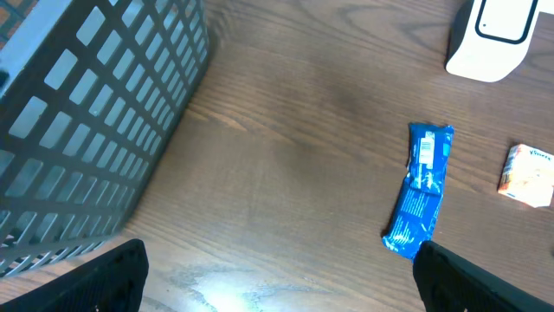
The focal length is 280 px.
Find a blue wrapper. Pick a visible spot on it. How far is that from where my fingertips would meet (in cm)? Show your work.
Where the fingertips would meet: at (276, 256), depth ≈ 9.5 cm
Blue wrapper: at (420, 199), depth ≈ 37.2 cm
Ahead = object depth − fingertip depth = 37.2 − 9.5 = 27.7 cm
Right of the fingertips ≈ 18.9 cm
Down from the fingertips ≈ 2.4 cm
Straight-line distance = √(ahead² + right² + down²) = √(27.7² + 18.9² + 2.4²) = 33.6 cm
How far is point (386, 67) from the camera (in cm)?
45.2
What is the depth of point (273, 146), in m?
0.416
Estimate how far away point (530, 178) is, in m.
0.379
